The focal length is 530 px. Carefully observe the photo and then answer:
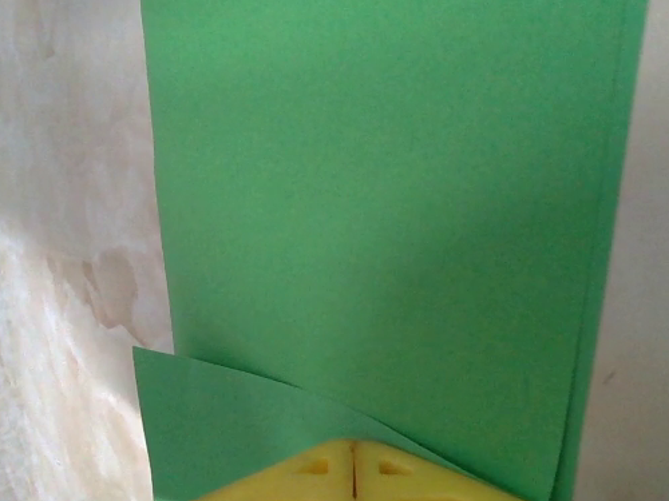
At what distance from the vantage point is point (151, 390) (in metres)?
0.145

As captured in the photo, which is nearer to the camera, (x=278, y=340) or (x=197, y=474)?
(x=278, y=340)

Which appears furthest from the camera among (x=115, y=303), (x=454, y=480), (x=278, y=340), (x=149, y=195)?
(x=115, y=303)

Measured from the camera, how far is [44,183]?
0.189 meters

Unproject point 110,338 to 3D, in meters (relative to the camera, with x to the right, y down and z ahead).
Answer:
(-0.072, 0.028, 0.169)

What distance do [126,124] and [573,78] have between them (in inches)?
4.46

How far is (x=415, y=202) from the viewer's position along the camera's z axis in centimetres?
7.6

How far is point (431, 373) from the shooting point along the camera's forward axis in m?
0.079

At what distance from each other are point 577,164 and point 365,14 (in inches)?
1.51

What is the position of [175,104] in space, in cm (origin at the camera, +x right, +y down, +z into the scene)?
(-3.5, -3.2, 11.8)

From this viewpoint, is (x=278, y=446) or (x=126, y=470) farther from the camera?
(x=126, y=470)

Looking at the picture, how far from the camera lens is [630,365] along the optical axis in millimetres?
59

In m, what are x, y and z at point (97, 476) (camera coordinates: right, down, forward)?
(-0.093, 0.088, 0.203)

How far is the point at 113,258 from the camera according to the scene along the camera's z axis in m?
0.157

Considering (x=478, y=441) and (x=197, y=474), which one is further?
(x=197, y=474)

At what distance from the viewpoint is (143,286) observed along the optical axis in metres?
0.146

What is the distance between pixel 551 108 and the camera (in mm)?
61

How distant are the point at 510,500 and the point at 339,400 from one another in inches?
1.41

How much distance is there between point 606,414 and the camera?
6.2 cm

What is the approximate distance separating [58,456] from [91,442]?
5.4cm

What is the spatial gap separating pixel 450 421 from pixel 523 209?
0.034 meters

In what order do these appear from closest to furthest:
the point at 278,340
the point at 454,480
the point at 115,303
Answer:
the point at 454,480 → the point at 278,340 → the point at 115,303
